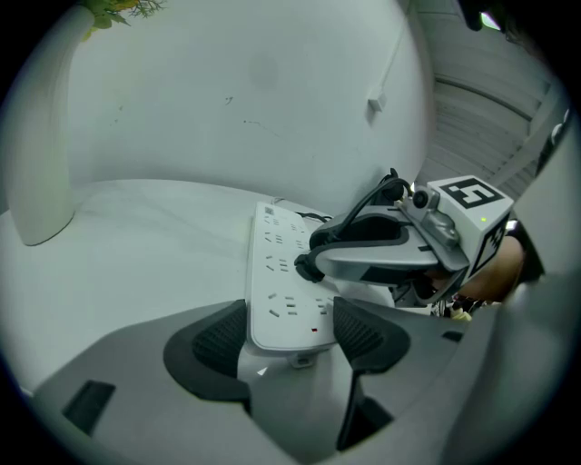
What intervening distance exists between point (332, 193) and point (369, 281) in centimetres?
62.4

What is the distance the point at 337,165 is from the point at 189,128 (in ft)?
1.818

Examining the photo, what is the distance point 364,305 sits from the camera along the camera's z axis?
0.237 ft

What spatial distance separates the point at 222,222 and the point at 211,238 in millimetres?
44

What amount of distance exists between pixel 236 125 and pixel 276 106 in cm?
12.6

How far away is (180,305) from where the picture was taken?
9.1 centimetres

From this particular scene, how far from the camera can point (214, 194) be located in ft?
0.916

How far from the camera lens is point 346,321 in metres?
0.073

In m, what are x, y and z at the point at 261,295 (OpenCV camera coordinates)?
(-0.021, 0.046, 0.094)

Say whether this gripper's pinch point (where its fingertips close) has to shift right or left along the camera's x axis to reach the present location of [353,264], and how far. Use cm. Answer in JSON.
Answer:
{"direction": "right", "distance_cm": 3.8}

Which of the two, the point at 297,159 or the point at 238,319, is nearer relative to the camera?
the point at 238,319

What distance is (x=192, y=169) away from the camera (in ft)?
0.933

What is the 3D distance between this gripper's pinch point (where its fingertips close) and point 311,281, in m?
0.022

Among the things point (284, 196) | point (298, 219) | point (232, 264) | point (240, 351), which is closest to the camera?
point (240, 351)

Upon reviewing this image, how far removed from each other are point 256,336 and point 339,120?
637 millimetres

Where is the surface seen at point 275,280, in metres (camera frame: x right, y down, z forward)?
(-0.012, 0.038, 0.106)

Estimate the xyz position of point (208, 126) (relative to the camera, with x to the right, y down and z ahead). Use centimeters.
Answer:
(-19.5, -25.2, 24.8)

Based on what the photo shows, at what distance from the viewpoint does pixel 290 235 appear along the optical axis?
0.150 metres

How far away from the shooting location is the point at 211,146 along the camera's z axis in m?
0.281

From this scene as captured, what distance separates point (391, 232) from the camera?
12.8 centimetres

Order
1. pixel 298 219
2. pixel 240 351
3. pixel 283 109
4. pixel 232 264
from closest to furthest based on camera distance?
1. pixel 240 351
2. pixel 232 264
3. pixel 298 219
4. pixel 283 109

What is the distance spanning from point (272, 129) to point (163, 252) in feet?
1.293

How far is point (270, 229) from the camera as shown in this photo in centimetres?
14.4

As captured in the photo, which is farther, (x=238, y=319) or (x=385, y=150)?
(x=385, y=150)

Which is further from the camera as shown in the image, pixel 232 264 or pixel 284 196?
pixel 284 196

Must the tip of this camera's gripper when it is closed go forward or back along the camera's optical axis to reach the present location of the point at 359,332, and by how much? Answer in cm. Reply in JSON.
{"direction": "back", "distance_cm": 5.1}

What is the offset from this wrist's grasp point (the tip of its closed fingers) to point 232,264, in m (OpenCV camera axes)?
(-0.076, -0.015, 0.044)
